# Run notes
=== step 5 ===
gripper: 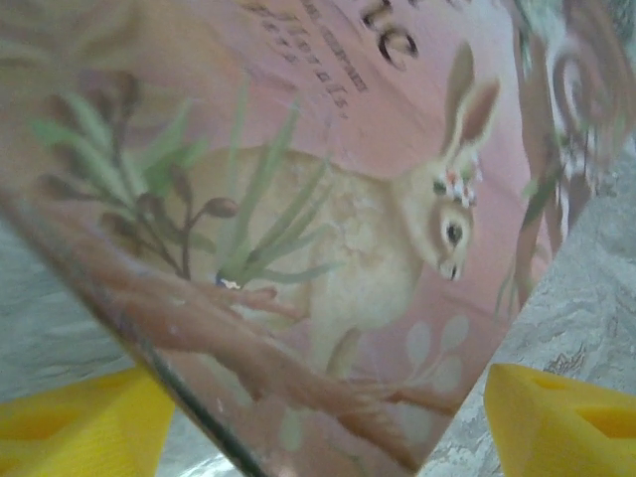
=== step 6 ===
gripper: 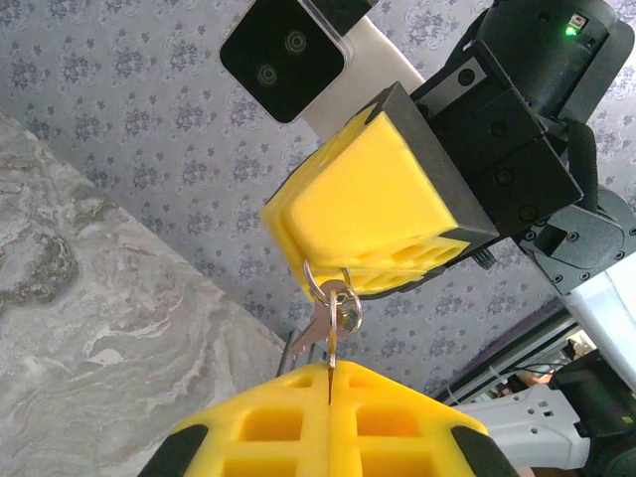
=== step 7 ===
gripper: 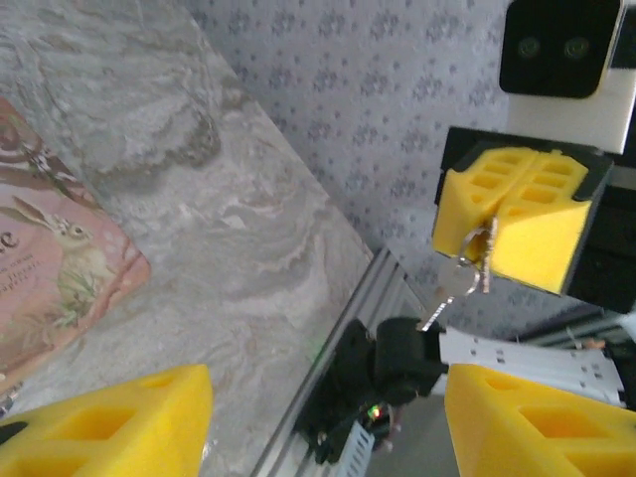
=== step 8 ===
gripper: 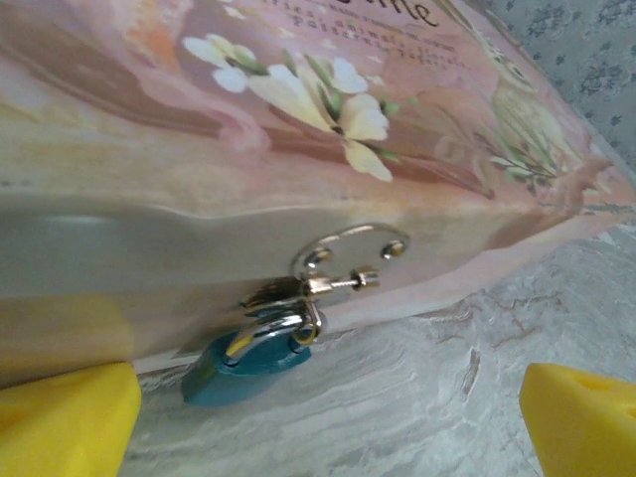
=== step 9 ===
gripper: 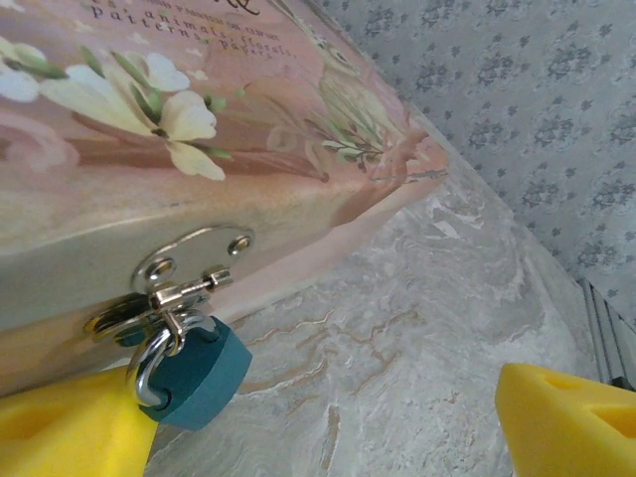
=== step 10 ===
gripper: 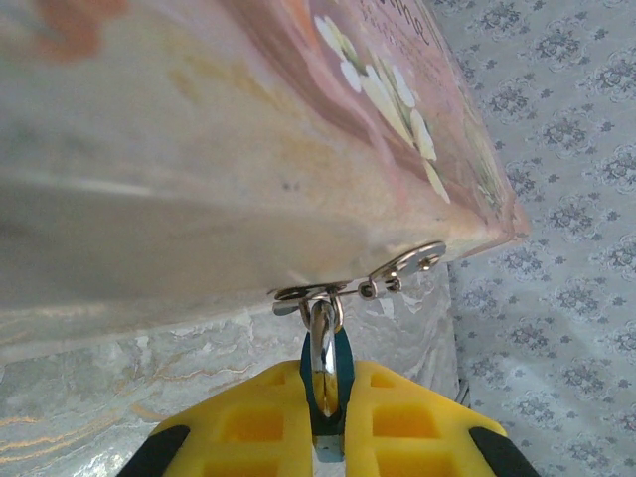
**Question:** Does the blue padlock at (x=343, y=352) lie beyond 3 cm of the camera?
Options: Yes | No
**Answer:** Yes

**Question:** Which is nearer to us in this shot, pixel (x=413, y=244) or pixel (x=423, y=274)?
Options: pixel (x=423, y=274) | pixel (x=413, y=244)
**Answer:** pixel (x=413, y=244)

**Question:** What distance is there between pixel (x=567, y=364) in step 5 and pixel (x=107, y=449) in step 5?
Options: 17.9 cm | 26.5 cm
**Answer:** 26.5 cm

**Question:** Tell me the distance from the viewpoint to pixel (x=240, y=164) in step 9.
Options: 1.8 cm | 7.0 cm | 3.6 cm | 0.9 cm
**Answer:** 7.0 cm

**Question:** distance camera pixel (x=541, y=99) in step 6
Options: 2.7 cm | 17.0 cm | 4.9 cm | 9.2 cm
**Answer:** 17.0 cm

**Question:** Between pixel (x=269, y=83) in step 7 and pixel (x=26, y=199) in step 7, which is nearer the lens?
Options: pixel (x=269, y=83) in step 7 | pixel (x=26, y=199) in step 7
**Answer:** pixel (x=26, y=199) in step 7

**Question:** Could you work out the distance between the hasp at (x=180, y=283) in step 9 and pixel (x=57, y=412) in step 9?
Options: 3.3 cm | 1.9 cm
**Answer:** 3.3 cm

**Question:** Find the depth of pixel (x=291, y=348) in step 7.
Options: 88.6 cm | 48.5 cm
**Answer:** 48.5 cm

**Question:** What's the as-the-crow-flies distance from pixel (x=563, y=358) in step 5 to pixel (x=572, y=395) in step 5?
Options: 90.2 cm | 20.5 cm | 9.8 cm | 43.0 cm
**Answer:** 20.5 cm

